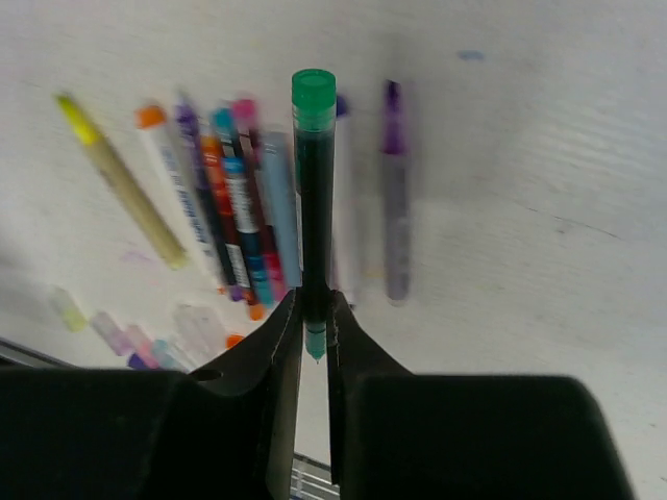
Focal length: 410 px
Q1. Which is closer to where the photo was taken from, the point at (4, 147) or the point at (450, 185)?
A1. That would be the point at (450, 185).

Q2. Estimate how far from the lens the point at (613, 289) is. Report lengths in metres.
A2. It's 0.171 m away.

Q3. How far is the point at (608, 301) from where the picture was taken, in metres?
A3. Approximately 0.175 m.

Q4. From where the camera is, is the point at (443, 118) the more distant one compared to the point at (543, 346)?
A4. No.

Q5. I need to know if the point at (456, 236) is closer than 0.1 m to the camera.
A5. No.

